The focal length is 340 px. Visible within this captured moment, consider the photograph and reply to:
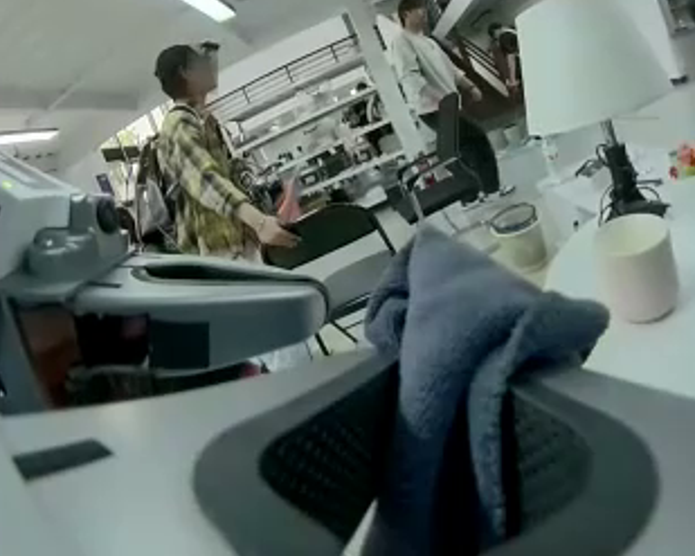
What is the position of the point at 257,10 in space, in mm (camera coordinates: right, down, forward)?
(-1149, -2818, 3022)

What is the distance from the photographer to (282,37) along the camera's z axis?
3555mm

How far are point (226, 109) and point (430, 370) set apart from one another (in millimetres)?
5149

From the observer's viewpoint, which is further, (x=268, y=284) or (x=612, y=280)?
(x=612, y=280)

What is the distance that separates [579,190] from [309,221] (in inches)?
40.12

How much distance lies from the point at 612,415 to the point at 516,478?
1.71 inches

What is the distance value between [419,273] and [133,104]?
205.74 inches

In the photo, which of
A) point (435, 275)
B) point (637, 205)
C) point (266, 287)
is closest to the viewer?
point (435, 275)

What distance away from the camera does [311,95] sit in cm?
382.6

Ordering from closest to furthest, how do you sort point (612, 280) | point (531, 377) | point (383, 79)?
point (531, 377) → point (612, 280) → point (383, 79)

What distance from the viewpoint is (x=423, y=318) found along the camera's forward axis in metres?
0.099

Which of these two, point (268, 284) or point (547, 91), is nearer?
point (268, 284)

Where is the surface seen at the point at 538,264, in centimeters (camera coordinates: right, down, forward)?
(92.1, -3.0, 150.5)

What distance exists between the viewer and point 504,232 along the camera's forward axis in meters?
1.462

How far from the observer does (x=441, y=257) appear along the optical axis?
0.344 feet

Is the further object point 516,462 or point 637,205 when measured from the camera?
point 637,205

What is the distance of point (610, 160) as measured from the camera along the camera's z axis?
0.378 m

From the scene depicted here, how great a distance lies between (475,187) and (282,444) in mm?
1880

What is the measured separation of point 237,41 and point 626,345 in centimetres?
475.4

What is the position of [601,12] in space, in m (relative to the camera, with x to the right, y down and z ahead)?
(0.285, -0.294, 0.238)

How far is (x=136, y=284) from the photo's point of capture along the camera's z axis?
0.445 ft

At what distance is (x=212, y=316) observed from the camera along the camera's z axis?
0.132 metres

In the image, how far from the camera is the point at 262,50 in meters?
3.647
